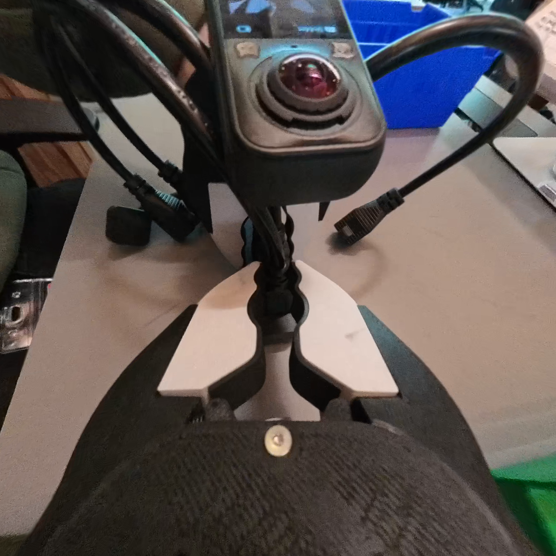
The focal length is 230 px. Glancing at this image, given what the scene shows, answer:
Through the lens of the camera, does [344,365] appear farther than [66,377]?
No

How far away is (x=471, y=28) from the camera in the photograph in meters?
0.08

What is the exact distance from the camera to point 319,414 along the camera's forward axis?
16.6 centimetres

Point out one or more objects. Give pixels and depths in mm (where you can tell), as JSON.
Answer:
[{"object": "loose ribbed cord connector", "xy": [364, 216]}, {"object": "angled black plug", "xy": [168, 207], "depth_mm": 205}, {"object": "grey table", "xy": [451, 301], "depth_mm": 221}, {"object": "flat white tray", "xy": [526, 156], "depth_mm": 355}, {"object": "black block", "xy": [128, 224], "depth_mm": 208}]

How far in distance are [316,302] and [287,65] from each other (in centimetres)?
7.4

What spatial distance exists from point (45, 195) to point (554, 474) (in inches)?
19.58

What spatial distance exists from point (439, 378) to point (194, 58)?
245mm

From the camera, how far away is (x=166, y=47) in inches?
5.42

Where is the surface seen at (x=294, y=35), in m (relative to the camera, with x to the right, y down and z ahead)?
(0.005, -0.069, 0.066)

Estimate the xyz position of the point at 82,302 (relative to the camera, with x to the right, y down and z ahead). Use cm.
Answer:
(-16.6, 2.1, 19.8)

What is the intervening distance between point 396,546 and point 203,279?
204 millimetres

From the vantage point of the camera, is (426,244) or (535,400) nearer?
(535,400)

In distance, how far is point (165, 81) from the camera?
0.07 meters

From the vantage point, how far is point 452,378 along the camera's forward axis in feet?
0.60

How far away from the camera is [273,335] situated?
193mm

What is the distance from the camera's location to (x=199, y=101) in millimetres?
110

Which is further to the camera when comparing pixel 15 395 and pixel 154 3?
pixel 15 395

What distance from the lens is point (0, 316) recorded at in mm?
213
